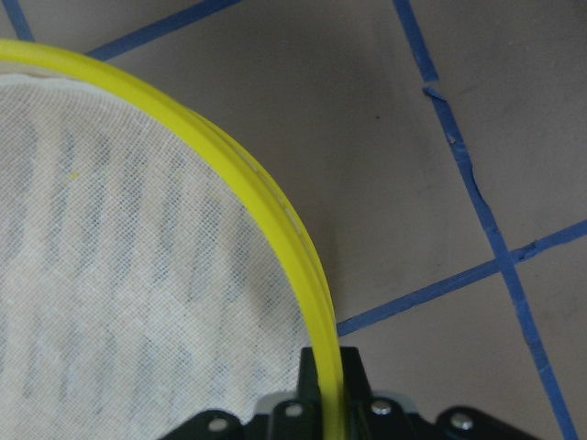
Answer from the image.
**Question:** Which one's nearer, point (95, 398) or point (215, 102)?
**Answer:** point (95, 398)

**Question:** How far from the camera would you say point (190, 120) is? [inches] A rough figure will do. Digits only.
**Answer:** 5

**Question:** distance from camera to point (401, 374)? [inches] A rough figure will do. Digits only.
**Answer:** 12

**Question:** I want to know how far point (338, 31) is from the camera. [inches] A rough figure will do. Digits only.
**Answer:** 11

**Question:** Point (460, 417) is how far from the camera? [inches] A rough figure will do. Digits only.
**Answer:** 4

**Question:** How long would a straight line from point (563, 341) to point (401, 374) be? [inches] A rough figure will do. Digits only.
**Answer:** 5

